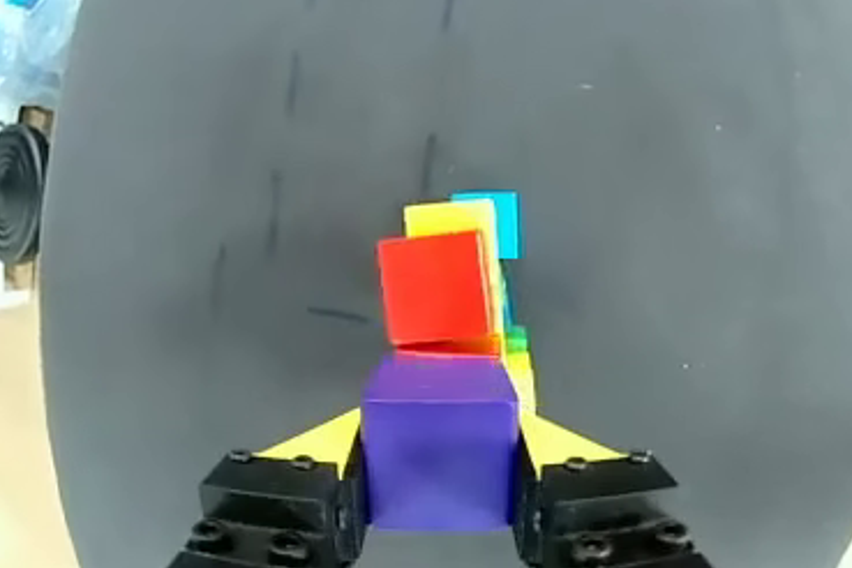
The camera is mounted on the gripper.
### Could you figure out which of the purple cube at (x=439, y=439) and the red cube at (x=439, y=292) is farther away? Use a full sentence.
Of the purple cube at (x=439, y=439) and the red cube at (x=439, y=292), the more distant from the viewpoint is the red cube.

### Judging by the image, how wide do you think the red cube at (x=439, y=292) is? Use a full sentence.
A gripper closing on the red cube at (x=439, y=292) needs an opening of about 0.030 m.

